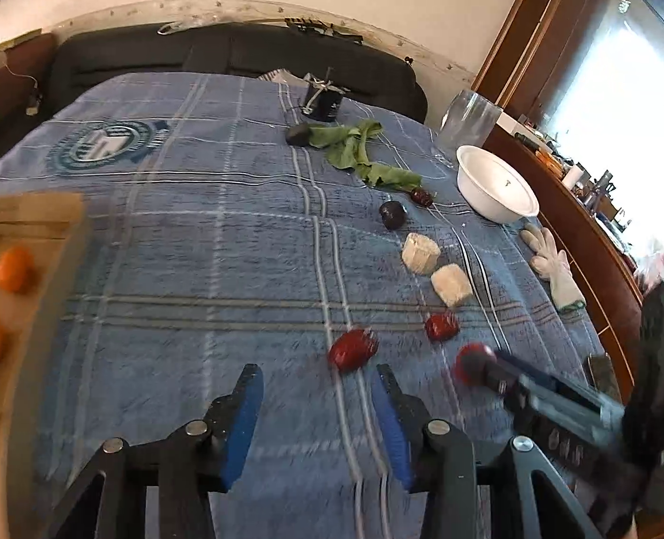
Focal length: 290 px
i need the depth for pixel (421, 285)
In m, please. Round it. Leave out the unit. 0.23
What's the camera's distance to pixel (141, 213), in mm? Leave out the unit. 184
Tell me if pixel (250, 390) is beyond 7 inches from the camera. No
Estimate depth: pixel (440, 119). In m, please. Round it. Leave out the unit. 1.38
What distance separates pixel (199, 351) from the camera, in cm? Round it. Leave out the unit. 14
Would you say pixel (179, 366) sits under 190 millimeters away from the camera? Yes
